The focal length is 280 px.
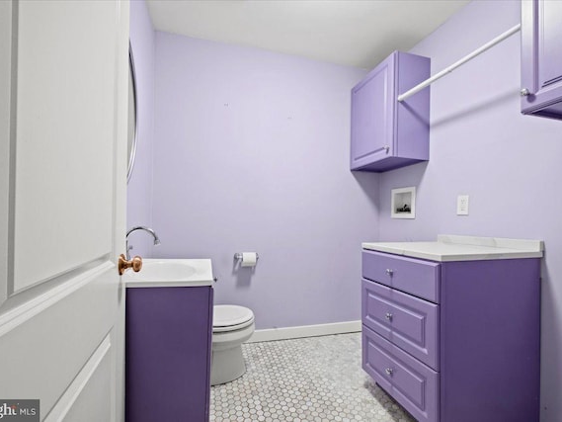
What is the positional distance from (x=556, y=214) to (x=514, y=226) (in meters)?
0.20

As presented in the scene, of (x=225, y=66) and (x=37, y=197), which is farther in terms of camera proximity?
(x=225, y=66)

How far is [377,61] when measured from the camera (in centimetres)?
246

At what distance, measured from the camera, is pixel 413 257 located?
1.35 metres

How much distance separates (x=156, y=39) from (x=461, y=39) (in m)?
2.11

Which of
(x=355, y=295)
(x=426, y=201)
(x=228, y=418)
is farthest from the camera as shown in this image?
(x=355, y=295)

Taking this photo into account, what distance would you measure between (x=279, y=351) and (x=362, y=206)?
1.41 metres

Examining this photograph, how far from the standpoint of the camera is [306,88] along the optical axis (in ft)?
7.97

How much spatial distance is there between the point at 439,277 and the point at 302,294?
1.37m

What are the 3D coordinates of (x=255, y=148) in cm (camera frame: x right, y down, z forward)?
(-21, -51, 231)

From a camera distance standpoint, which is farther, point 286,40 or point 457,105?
point 286,40

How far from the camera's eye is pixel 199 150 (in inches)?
86.6

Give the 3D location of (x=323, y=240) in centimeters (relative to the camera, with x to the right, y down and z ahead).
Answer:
(37, 26, 247)

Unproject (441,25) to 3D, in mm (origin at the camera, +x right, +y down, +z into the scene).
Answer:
(1114, -1291, 1941)

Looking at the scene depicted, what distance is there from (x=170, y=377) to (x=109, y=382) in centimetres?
37

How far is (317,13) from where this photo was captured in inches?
74.0

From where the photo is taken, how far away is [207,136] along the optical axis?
7.26 ft

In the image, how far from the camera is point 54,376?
0.42 meters

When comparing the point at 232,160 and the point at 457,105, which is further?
the point at 232,160

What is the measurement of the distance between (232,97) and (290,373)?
2048 millimetres

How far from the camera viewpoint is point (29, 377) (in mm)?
352

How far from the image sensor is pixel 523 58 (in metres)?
1.15

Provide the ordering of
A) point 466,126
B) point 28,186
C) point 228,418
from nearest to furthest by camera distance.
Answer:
1. point 28,186
2. point 228,418
3. point 466,126
